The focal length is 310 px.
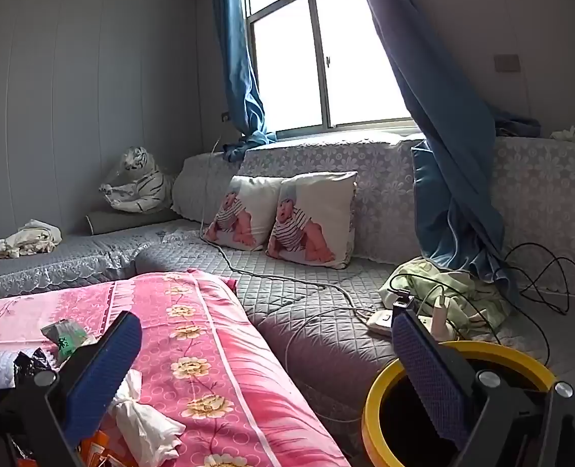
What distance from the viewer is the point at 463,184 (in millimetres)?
846

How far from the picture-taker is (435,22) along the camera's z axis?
1.11 m

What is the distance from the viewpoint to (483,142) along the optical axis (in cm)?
82.7

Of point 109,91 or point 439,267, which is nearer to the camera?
point 439,267

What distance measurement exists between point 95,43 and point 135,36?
1.244 feet

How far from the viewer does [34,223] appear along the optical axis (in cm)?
151.9

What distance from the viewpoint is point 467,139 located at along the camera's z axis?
0.84 m

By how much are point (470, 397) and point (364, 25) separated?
202.8 cm

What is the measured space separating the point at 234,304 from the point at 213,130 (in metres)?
2.33

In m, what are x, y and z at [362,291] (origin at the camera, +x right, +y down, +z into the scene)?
(0.219, 0.170, 0.882)

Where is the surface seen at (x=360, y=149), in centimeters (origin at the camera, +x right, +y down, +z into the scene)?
(32.1, -36.4, 130.3)

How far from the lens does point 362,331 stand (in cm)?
65.6

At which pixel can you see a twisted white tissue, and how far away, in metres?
(147, 427), 0.210 metres

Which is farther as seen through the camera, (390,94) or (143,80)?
(143,80)

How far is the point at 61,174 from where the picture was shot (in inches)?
75.10

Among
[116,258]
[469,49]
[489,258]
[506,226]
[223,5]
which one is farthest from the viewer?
[223,5]

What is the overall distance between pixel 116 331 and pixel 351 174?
3.802 ft

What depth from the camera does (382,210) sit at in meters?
1.16

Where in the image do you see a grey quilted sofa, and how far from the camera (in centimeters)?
[319,315], 74.6 centimeters

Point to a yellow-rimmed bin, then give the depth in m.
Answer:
(375,407), 0.315 m
